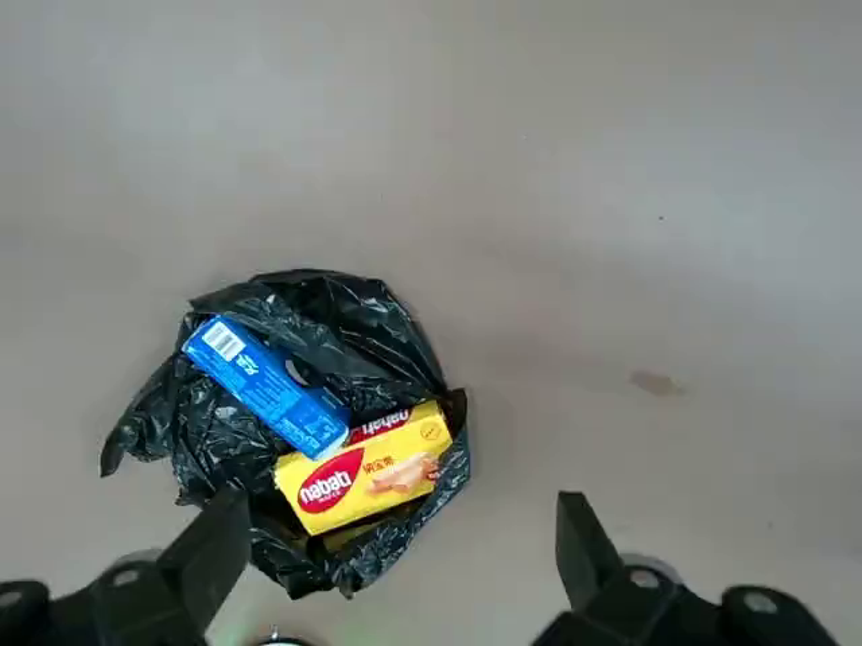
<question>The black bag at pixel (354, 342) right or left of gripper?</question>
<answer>Left.</answer>
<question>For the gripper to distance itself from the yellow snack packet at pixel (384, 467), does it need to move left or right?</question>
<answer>Right.</answer>
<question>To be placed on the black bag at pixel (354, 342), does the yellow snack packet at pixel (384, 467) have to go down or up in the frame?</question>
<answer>Up.</answer>
